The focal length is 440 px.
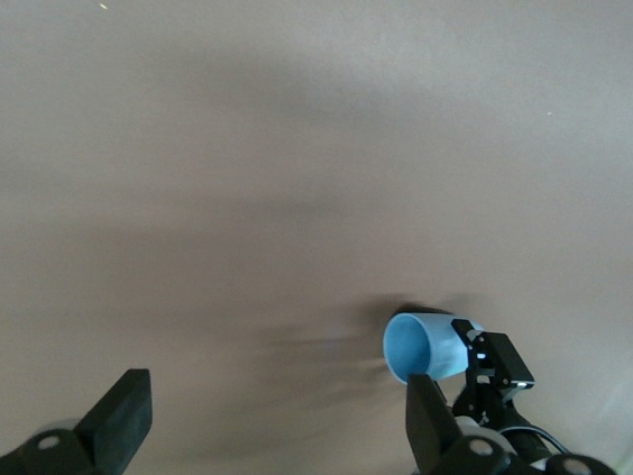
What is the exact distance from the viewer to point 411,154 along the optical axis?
0.425 m

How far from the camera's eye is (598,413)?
0.853 meters

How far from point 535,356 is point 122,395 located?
0.687 metres

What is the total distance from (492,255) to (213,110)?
0.375m

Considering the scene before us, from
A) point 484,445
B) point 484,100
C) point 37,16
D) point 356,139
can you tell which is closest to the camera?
point 484,445

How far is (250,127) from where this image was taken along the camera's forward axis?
0.354 meters

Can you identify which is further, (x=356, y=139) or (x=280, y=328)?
(x=280, y=328)

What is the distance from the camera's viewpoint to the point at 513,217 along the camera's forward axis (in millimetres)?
521

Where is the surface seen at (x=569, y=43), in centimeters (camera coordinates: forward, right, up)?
(43.9, 25.6, 19.6)

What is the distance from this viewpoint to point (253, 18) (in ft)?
1.046

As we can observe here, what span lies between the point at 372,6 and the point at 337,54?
47 mm

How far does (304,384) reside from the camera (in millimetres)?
508

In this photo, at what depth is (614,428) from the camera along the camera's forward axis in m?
0.911

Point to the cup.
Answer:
[424, 346]

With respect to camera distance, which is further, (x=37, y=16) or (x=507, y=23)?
(x=507, y=23)

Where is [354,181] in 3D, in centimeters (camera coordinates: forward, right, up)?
(41.4, 3.5, 5.3)

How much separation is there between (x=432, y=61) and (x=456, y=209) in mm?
163

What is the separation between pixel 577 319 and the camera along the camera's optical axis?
2.207 feet
